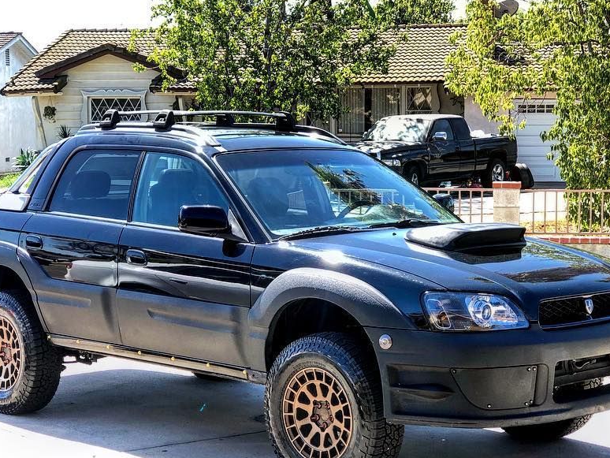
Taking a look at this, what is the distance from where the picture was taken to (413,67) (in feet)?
111

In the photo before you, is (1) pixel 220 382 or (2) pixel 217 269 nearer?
(2) pixel 217 269

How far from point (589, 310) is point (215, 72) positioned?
2038 cm

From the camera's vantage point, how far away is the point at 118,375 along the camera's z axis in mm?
9012

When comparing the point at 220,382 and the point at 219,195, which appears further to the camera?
the point at 220,382

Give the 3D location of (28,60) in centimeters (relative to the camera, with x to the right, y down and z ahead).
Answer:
(-1266, -773, 5210)

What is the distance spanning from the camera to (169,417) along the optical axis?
7519 mm

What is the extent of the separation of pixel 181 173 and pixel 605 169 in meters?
12.2

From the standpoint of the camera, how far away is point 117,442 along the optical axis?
6.82 meters

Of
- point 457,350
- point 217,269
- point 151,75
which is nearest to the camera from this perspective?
point 457,350

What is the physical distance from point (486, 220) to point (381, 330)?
1307 cm

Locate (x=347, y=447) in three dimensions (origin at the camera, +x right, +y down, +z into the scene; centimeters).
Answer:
(21, 107, 553)

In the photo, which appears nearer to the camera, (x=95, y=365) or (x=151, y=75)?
(x=95, y=365)

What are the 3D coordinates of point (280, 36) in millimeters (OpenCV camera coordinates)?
(-539, -4309, 25521)

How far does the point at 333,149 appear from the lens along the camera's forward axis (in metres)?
7.23

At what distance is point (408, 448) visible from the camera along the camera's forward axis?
6.71 m

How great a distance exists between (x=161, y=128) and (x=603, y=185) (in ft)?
39.2

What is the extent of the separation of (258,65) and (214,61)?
3.35 ft

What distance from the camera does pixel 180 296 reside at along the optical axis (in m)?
6.46

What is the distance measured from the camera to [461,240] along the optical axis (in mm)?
5910

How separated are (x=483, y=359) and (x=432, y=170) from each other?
1898 centimetres

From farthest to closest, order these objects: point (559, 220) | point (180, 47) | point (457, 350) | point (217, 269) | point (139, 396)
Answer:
point (180, 47) → point (559, 220) → point (139, 396) → point (217, 269) → point (457, 350)

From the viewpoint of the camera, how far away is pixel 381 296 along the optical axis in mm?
5486
